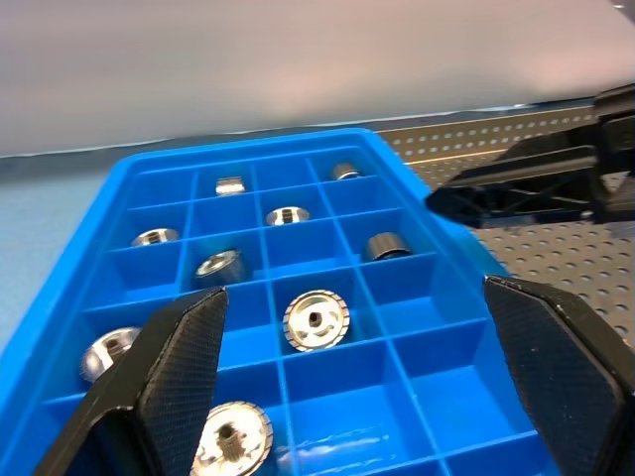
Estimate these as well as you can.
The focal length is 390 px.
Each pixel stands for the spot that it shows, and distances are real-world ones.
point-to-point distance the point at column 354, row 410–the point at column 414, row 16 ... 46.0 cm
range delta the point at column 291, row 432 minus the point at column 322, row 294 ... -7.1 cm
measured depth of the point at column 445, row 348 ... 20.7 cm
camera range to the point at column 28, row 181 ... 45.4 cm
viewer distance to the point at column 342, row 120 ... 54.2 cm
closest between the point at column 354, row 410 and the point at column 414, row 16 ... the point at column 354, row 410
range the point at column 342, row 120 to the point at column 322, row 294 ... 36.9 cm
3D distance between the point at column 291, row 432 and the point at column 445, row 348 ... 9.4 cm
